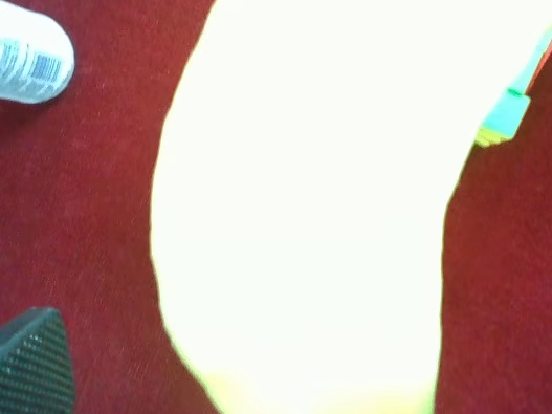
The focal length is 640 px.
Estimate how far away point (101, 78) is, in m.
0.36
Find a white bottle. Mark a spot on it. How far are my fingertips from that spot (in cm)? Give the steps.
Where the fingertips would meet: at (332, 346), depth ≈ 12.0 cm
White bottle: at (24, 55), depth ≈ 32.3 cm
Ahead = object depth − fingertip depth = 32.3 − 12.0 = 20.3 cm
Right of the fingertips ≈ -14.8 cm
Down from the fingertips ≈ -9.9 cm
Straight-line distance = √(ahead² + right² + down²) = √(20.3² + (-14.8)² + (-9.9)²) = 27.0 cm
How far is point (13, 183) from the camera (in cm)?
38.0
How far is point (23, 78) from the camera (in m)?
0.33
